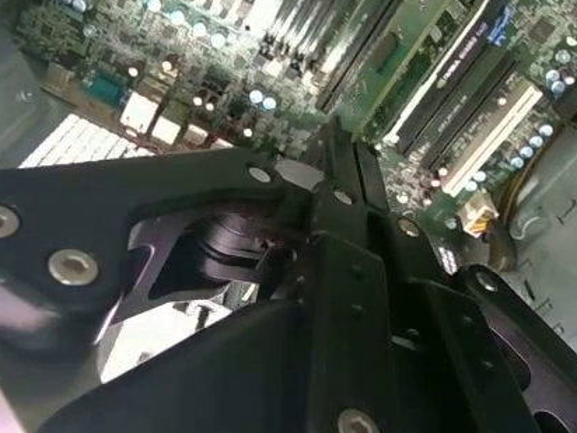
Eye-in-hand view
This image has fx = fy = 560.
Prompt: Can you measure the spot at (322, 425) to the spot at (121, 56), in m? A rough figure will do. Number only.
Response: 0.32

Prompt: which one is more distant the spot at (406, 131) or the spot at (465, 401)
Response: spot at (406, 131)

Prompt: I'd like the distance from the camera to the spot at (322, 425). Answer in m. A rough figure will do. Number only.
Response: 0.06

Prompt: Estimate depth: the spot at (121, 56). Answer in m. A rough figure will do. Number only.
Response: 0.34

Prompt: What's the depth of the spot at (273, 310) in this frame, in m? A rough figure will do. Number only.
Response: 0.09

